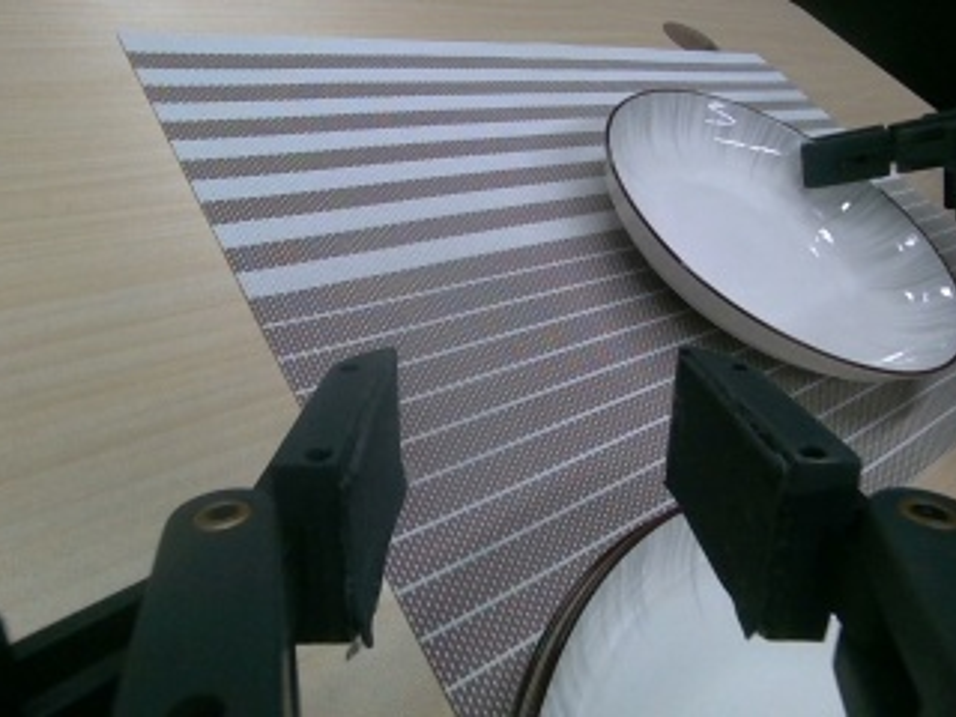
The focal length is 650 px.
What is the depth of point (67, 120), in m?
0.224
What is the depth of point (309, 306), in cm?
21.0
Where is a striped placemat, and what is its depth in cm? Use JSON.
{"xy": [392, 159], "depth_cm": 27.1}
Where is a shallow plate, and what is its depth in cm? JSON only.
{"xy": [643, 649], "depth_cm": 15.4}
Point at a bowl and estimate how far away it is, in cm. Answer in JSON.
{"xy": [808, 267], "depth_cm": 31.9}
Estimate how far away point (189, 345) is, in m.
0.187
